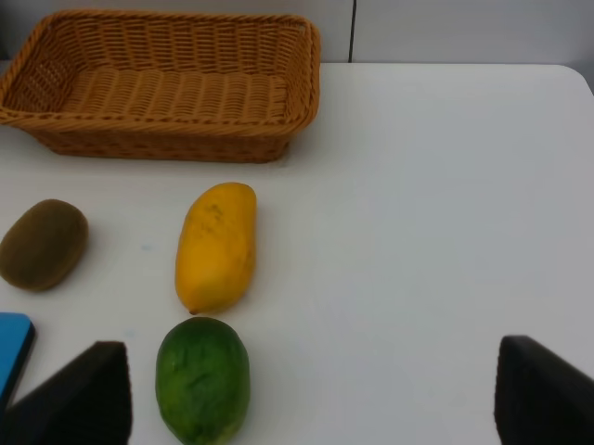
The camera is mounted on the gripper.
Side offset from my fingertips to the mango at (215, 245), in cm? Around 6.1cm to the left.
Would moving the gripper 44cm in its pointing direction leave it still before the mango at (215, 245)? no
